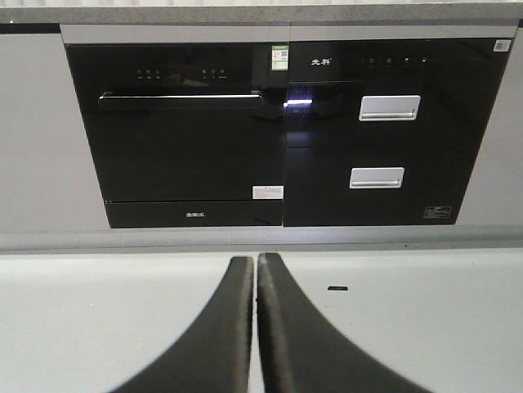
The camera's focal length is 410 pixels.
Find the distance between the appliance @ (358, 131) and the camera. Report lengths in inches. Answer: 46.1 inches
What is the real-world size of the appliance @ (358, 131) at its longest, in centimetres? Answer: 112.9 centimetres
